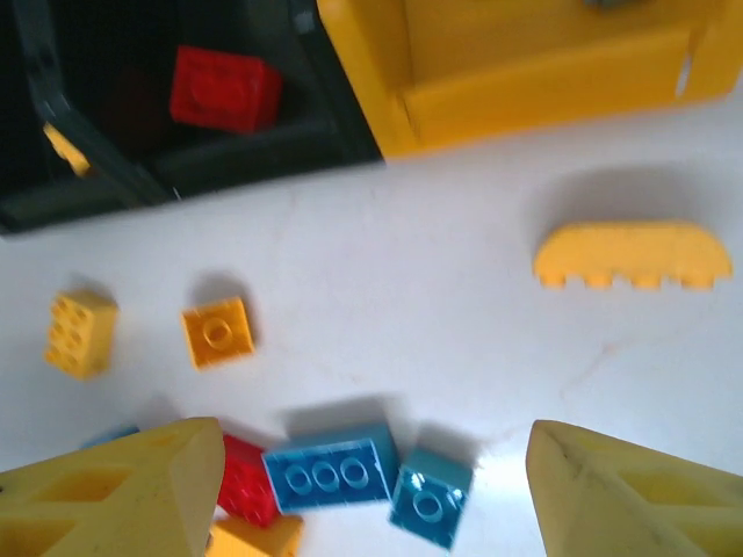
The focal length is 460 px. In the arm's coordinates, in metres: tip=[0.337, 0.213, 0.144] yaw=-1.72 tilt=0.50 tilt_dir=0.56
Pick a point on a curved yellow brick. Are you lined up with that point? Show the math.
Curved yellow brick: at (646, 254)
Going straight down, the gripper lands at: (465, 325)
Error right in the picture ≈ 0.066 m
Error up in the picture ≈ 0.036 m
Picture right, in the arm's axes = (cos(yaw), sin(yaw)) = (cos(-1.72), sin(-1.72)) = (-0.149, -0.989)
Picture up, in the arm's axes = (-sin(yaw), cos(yaw)) = (0.989, -0.149)
Move = error right · picture right + error up · picture up = 0.066 · (-0.149, -0.989) + 0.036 · (0.989, -0.149) = (0.026, -0.071) m
New position = tip + move = (0.337, 0.213) + (0.026, -0.071) = (0.363, 0.142) m
Length of the move = √(0.026² + (-0.071)²) = 0.076 m
Lined up (within 0.02 m)? 0.076 ≥ 0.02, so no
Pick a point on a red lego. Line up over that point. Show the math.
Red lego: at (225, 92)
Going straight down, the gripper lands at: (465, 325)
Error right in the picture ≈ -0.110 m
Error up in the picture ≈ 0.109 m
Picture right, in the arm's axes = (cos(yaw), sin(yaw)) = (cos(-1.72), sin(-1.72)) = (-0.149, -0.989)
Picture up, in the arm's axes = (-sin(yaw), cos(yaw)) = (0.989, -0.149)
Move = error right · picture right + error up · picture up = -0.110 · (-0.149, -0.989) + 0.109 · (0.989, -0.149) = (0.124, 0.093) m
New position = tip + move = (0.337, 0.213) + (0.124, 0.093) = (0.461, 0.306) m
Length of the move = √(0.124² + 0.093²) = 0.155 m
Lined up before moving (within 0.02 m)? 0.155 ≥ 0.02, so no
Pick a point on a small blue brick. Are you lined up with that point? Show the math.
Small blue brick: at (346, 467)
Going straight down, the gripper lands at: (465, 325)
Error right in the picture ≈ -0.053 m
Error up in the picture ≈ -0.071 m
Picture right, in the arm's axes = (cos(yaw), sin(yaw)) = (cos(-1.72), sin(-1.72)) = (-0.149, -0.989)
Picture up, in the arm's axes = (-sin(yaw), cos(yaw)) = (0.989, -0.149)
Move = error right · picture right + error up · picture up = -0.053 · (-0.149, -0.989) + (-0.071) · (0.989, -0.149) = (-0.062, 0.063) m
New position = tip + move = (0.337, 0.213) + (-0.062, 0.063) = (0.275, 0.276) m
Length of the move = √((-0.062)² + 0.063²) = 0.088 m
Lined up (within 0.02 m)? 0.088 ≥ 0.02, so no
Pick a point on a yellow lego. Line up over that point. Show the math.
Yellow lego: at (84, 316)
Going straight down, the gripper lands at: (465, 325)
Error right in the picture ≈ -0.222 m
Error up in the picture ≈ -0.007 m
Picture right, in the arm's axes = (cos(yaw), sin(yaw)) = (cos(-1.72), sin(-1.72)) = (-0.149, -0.989)
Picture up, in the arm's axes = (-sin(yaw), cos(yaw)) = (0.989, -0.149)
Move = error right · picture right + error up · picture up = -0.222 · (-0.149, -0.989) + (-0.007) · (0.989, -0.149) = (0.026, 0.221) m
New position = tip + move = (0.337, 0.213) + (0.026, 0.221) = (0.363, 0.434) m
Length of the move = √(0.026² + 0.221²) = 0.223 m
Lined up before moving (within 0.02 m)? 0.223 ≥ 0.02, so no
